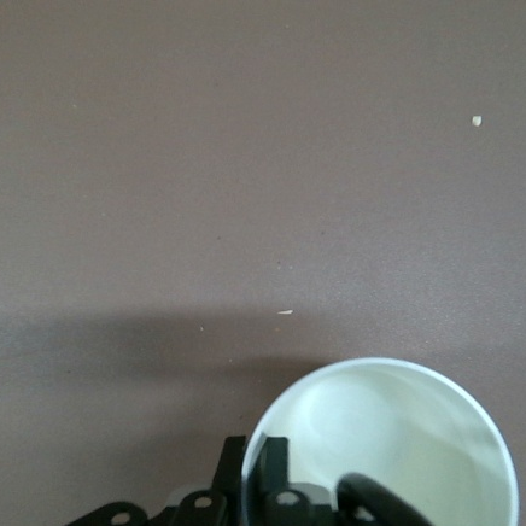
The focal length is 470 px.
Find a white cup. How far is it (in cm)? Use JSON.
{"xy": [384, 419], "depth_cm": 19.7}
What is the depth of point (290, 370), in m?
0.209
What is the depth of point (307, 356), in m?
0.209
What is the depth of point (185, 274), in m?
0.214
